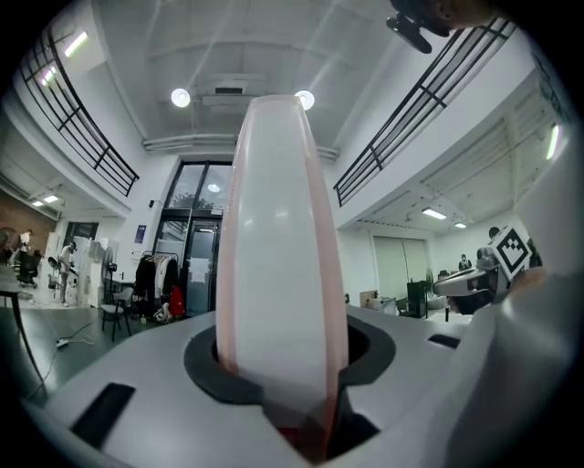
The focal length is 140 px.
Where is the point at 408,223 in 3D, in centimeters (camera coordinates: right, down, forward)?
(397.7, -36.1, 367.1)

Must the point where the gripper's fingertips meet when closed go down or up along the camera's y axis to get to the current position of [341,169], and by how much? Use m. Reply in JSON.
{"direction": "up", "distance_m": 2.001}

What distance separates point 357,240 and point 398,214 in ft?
4.434

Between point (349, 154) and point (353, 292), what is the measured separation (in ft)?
11.952

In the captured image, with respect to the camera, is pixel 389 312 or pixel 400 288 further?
pixel 400 288

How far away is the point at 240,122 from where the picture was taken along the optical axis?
3.603 meters

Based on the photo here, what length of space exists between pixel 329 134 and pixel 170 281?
19.175 feet

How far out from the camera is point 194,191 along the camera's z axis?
3.343 meters

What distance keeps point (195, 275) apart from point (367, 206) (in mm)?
3942

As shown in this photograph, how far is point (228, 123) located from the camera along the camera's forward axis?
356.9cm

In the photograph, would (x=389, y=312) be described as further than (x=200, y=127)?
No

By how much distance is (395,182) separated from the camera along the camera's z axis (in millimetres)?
1743

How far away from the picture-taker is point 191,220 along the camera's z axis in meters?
3.038

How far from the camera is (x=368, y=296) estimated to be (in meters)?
3.069

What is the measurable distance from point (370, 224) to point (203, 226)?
4666 millimetres

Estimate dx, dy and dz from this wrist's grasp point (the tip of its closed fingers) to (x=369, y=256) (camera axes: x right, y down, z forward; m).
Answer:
(2.260, 0.558, 3.366)

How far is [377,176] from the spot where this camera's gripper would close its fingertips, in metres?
2.774

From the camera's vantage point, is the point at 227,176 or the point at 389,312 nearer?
the point at 389,312

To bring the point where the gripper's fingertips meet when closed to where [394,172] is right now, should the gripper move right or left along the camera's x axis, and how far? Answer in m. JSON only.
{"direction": "right", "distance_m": 1.673}

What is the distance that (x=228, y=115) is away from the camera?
3330mm

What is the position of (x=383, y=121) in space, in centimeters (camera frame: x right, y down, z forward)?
(198.6, -234.3, 201.1)

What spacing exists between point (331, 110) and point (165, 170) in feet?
16.950

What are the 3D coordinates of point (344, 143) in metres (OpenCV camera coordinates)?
(1.718, -2.759, 3.533)

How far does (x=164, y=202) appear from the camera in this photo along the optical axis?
2.982 metres

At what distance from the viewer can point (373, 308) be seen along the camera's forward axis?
2.740m
